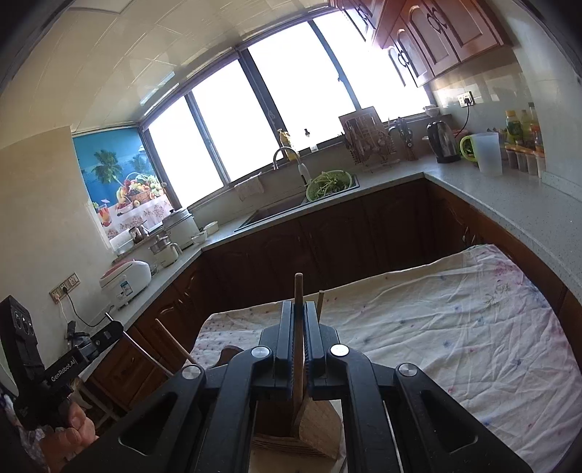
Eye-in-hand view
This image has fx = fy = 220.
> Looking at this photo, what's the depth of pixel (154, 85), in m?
1.303 metres, roughly.
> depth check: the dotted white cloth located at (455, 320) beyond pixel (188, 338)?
No
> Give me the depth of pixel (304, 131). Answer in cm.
About 151.1 centimetres from the camera.
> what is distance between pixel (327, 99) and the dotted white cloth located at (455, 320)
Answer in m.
Just about 1.750 metres.
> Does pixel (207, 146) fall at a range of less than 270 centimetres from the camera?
Yes
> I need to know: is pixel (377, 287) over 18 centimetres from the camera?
Yes
